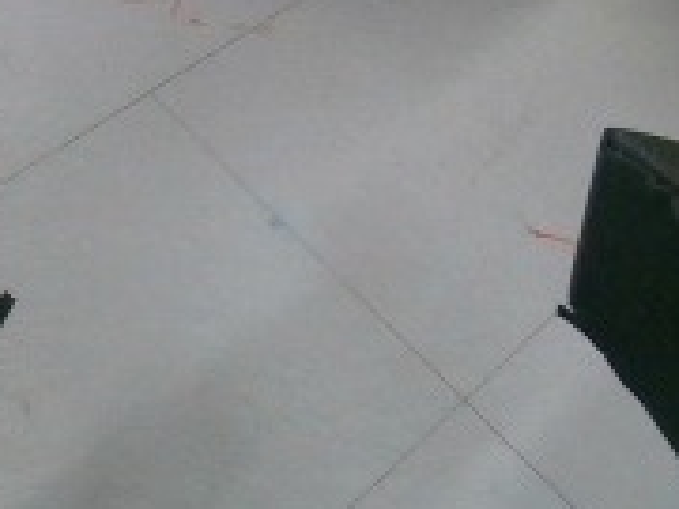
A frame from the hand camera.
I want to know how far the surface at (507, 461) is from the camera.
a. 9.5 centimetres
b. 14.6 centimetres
b

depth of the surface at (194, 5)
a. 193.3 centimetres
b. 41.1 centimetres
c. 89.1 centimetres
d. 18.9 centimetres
d

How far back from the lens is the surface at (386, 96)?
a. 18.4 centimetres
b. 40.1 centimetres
a

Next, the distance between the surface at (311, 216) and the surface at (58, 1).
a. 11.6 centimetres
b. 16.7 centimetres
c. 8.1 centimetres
c

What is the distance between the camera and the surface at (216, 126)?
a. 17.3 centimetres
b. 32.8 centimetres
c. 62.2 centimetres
a

